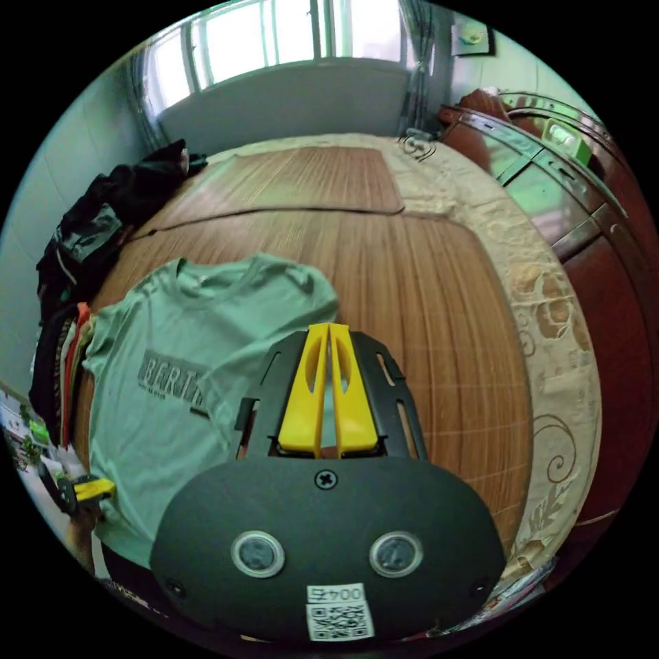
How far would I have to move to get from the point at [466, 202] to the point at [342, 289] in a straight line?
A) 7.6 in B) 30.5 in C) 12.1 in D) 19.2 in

D

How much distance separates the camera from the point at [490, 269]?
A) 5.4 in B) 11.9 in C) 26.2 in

B

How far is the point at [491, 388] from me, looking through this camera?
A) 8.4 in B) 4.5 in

A

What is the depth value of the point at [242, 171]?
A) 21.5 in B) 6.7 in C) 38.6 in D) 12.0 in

A

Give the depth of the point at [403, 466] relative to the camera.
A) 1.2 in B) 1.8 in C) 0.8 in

B

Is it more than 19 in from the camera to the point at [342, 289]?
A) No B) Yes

A

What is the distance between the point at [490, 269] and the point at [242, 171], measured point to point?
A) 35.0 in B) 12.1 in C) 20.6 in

A

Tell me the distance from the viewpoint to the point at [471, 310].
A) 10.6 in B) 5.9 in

A

